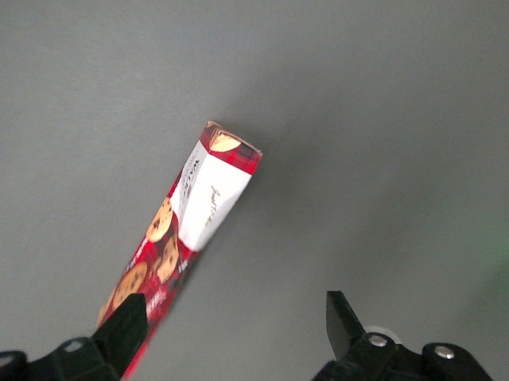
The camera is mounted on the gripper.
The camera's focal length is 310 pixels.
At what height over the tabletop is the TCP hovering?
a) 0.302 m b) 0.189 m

b)

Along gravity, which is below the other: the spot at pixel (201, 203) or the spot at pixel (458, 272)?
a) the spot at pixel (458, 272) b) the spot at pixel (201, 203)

a)

